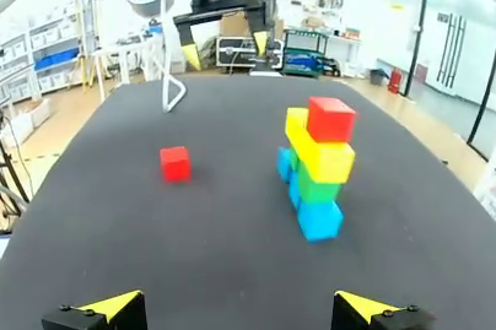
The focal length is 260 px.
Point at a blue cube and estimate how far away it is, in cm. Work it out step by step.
Pixel: (321, 220)
Opposite edges: (298, 221), (341, 221)
Apparent size = 341 − 298 = 43 px
Physical size ≈ 4.1 cm
Distance = focal length × physical size / apparent size = 260 × 4.1 / 43 = 24.8 cm
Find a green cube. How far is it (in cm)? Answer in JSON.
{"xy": [312, 191], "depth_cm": 22.2}
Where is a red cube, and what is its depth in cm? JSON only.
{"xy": [332, 120], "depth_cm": 18.8}
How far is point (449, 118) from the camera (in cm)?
294.2
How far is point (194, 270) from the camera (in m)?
0.209
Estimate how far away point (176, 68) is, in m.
3.522
